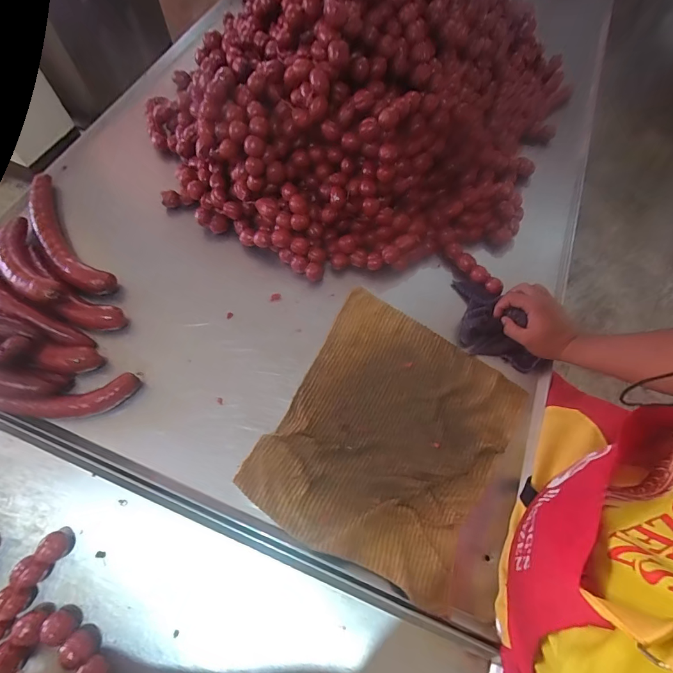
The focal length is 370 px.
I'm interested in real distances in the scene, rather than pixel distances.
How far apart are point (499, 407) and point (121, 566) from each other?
62.1 centimetres

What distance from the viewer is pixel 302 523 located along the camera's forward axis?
53.9 centimetres

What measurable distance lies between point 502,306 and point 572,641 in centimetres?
51.7

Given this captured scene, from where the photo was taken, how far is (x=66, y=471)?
0.559 meters

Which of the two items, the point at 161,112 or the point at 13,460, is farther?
the point at 161,112

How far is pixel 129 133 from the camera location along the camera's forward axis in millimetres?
927

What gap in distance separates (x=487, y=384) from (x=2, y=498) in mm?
778

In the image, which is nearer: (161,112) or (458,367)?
(458,367)

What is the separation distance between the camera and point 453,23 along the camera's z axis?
67.8 cm

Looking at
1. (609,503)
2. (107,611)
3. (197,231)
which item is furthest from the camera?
(197,231)

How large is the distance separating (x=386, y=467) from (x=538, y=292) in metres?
0.412

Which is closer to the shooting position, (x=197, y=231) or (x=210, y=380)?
(x=210, y=380)

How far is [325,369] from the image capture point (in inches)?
25.71

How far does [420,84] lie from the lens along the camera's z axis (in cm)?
69.2

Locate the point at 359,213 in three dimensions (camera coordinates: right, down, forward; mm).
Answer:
(44, -238, 716)

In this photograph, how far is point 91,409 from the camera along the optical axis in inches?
23.05

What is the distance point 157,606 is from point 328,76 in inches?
34.50

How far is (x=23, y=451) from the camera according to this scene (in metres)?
0.568

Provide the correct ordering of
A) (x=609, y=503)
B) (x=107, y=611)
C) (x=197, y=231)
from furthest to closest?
(x=197, y=231)
(x=107, y=611)
(x=609, y=503)

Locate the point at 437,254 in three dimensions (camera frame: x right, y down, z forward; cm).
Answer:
(20.6, -16.6, 75.0)

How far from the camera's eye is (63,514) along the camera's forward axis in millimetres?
539

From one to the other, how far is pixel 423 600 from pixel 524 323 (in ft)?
1.516

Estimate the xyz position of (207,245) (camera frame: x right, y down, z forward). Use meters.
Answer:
(-0.273, -0.193, 0.780)
